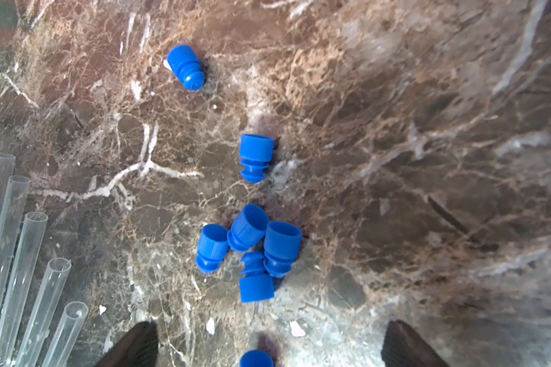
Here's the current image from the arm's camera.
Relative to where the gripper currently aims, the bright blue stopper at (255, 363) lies 1 centimeter to the left and 5 centimeters down.
